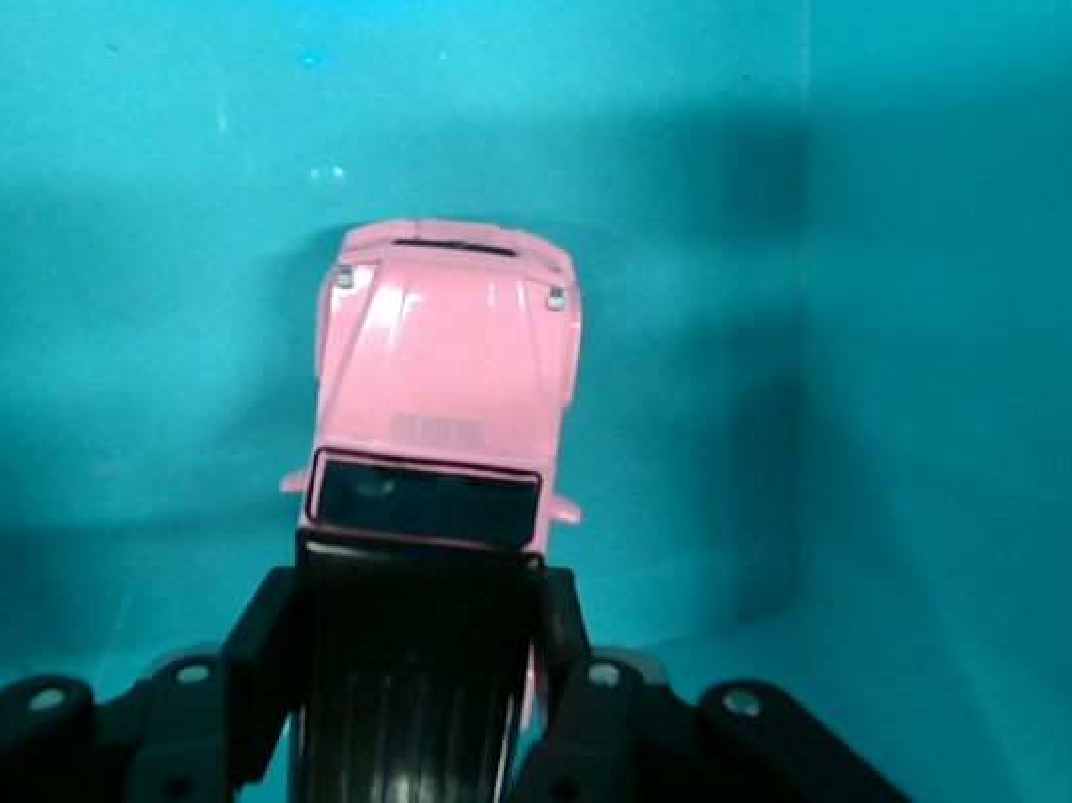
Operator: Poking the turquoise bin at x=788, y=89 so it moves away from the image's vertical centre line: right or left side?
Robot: Left
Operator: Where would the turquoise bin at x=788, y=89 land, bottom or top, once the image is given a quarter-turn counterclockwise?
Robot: Top
